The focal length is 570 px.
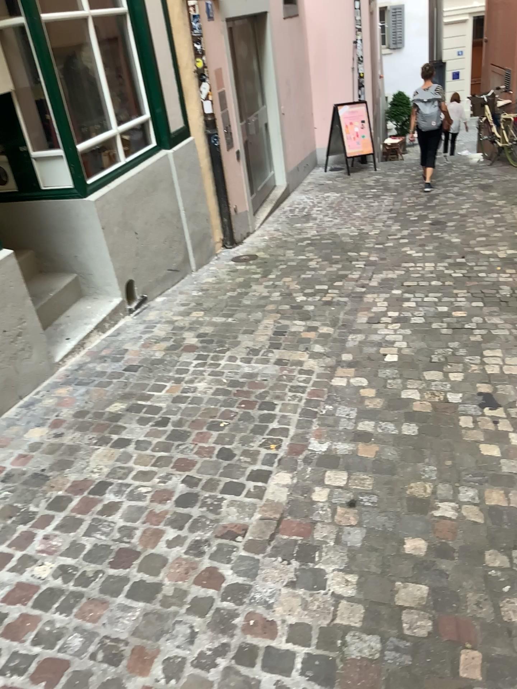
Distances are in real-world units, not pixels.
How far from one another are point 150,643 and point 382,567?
761mm

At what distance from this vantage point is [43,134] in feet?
12.2

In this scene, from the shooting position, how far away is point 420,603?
5.72ft

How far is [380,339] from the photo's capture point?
3.56m

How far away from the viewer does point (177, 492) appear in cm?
231

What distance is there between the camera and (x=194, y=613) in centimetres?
176

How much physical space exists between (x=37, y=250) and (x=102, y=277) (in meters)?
0.46

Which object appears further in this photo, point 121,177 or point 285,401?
point 121,177

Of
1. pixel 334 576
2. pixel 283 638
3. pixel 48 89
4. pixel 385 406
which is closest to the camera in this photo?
pixel 283 638

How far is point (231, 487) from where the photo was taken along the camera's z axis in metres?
2.33

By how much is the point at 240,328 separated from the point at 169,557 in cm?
208

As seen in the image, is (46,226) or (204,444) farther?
(46,226)

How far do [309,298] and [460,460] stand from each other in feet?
7.21

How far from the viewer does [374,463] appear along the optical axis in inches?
94.6

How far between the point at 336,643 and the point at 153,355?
224 cm

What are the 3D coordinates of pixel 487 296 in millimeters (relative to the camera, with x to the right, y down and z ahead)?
(1642, -292, 4094)

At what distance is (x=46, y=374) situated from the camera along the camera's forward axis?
10.7 feet

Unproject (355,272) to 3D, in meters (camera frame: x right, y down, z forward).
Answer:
(0.84, -0.56, 4.91)

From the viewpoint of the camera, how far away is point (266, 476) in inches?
93.8

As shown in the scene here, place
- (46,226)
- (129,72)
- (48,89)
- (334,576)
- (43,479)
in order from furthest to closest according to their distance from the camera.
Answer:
(129,72) → (46,226) → (48,89) → (43,479) → (334,576)

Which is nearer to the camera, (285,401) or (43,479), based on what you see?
(43,479)

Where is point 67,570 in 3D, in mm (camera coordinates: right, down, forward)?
(-646, 795, 1952)

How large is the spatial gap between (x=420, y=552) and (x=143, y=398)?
166 centimetres
